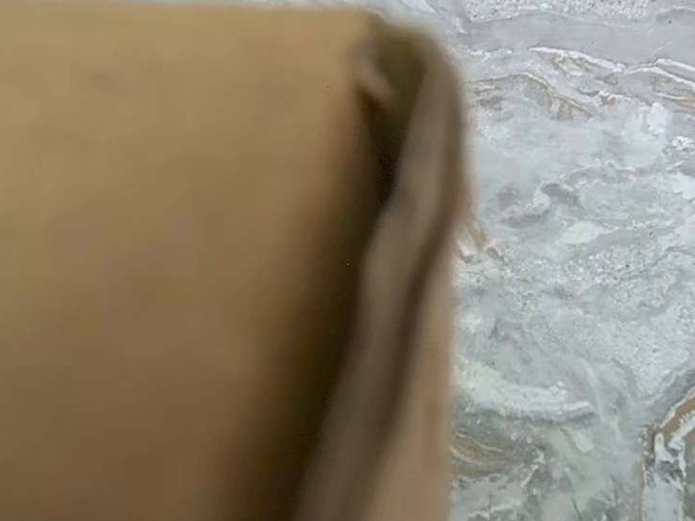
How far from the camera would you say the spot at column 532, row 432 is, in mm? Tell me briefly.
Around 188 millimeters.
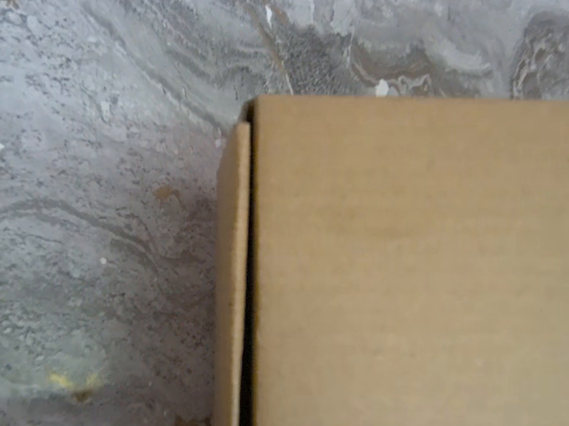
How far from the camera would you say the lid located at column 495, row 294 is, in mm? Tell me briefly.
Around 107 millimeters.
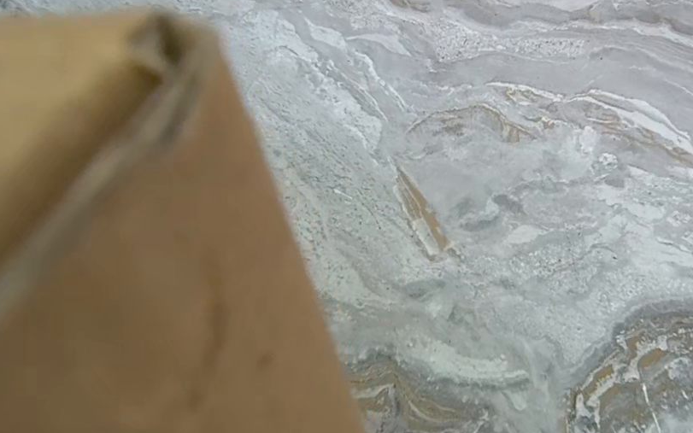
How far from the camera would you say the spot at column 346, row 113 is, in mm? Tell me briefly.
Around 304 millimeters.
